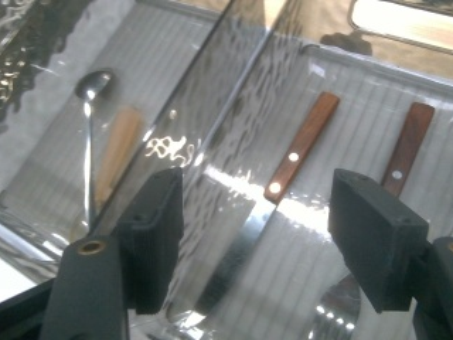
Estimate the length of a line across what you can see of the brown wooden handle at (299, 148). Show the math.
True size ≈ 9.6 cm
Opposite edges: (269, 200), (332, 94)
Size in pixels = √((332 − 269)² + (200 − 94)²) = 123 px
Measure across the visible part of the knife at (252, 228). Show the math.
True size ≈ 18.9 cm
Opposite edges: (201, 314), (332, 95)
Size in pixels = √((332 − 201)² + (314 − 95)²) = 255 px
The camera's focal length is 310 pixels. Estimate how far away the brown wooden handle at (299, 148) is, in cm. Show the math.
Distance from the camera = focal length × true size / size in pixels = 310 × 9.6 / 123 = 24.2 cm
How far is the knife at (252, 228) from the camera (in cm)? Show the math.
Distance from the camera = focal length × true size / size in pixels = 310 × 18.9 / 255 = 23.0 cm
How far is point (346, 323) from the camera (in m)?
0.199
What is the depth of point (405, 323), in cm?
19.3
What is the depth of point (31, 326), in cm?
5.8
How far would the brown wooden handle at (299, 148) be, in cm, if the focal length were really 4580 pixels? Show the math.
Distance from the camera = focal length × true size / size in pixels = 4580 × 9.6 / 123 = 357.5 cm
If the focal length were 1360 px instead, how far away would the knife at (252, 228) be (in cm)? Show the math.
Distance from the camera = focal length × true size / size in pixels = 1360 × 18.9 / 255 = 100.8 cm
